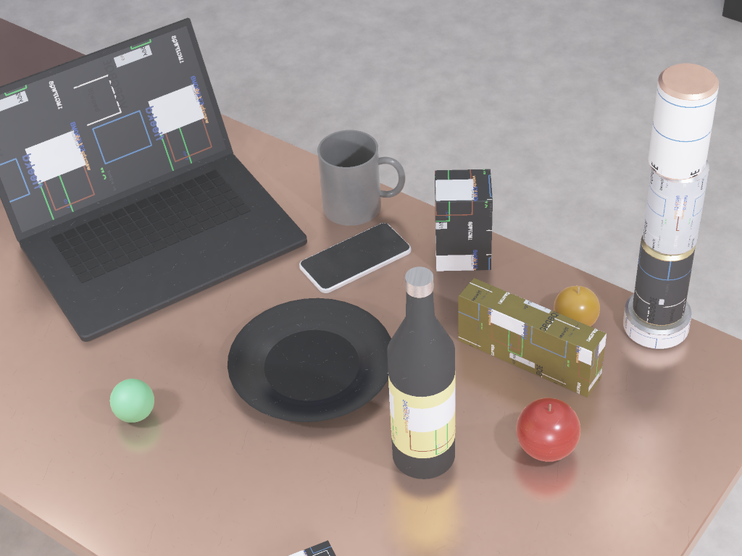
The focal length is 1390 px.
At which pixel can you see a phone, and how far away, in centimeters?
(354, 258), 191.8 centimeters

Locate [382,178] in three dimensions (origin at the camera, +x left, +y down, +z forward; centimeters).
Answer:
(-2.9, -23.8, 331.0)

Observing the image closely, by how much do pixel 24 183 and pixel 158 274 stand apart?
23.8 cm

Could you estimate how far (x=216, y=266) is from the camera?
1.912m

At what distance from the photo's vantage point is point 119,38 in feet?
12.393

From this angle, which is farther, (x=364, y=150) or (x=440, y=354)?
(x=364, y=150)

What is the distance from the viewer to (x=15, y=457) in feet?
5.580

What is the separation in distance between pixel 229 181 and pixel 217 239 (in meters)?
0.127

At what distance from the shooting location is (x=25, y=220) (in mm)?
1965

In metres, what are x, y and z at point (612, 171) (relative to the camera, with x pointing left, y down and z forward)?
(-0.574, -0.252, 3.291)

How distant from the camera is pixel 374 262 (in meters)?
1.910

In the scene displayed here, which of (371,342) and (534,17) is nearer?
(371,342)

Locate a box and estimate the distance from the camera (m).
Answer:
[463, 219], 1.836 m

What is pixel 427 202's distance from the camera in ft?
10.633

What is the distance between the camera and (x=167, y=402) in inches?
69.05

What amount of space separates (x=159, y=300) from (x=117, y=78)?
1.125ft

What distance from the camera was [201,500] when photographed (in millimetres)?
1642

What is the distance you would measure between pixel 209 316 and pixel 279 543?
385mm

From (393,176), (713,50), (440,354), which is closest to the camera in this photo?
(440,354)
